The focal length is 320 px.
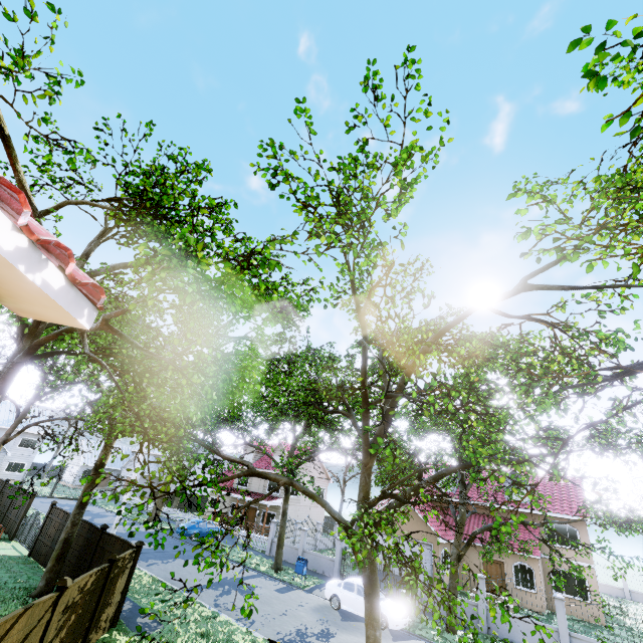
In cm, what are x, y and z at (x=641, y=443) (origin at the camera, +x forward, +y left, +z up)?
(948, -944, -360)

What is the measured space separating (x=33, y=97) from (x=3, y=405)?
2281 inches

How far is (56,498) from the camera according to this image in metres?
37.4

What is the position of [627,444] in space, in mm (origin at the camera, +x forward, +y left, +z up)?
(9344, -8891, -3577)

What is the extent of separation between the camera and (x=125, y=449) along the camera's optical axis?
55281 mm

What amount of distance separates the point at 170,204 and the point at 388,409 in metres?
9.20

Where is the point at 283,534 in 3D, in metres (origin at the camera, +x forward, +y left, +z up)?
(23.64, 2.77, -15.70)

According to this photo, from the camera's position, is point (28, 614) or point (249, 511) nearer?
point (28, 614)

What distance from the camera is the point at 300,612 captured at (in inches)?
640

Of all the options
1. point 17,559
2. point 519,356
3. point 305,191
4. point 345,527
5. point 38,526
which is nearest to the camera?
point 305,191

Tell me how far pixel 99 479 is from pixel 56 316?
546cm

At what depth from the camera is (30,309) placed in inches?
108

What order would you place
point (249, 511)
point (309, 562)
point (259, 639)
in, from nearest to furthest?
point (259, 639)
point (309, 562)
point (249, 511)

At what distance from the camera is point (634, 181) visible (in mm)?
6379

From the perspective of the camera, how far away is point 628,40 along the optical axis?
8.64ft

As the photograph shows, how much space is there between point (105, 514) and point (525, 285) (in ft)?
138

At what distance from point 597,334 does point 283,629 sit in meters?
16.9

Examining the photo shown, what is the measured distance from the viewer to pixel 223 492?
35.7 m

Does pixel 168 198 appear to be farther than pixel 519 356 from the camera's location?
Yes

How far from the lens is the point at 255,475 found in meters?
8.75

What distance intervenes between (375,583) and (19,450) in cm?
5425

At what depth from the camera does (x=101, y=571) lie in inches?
389

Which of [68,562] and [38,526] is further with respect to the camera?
[38,526]
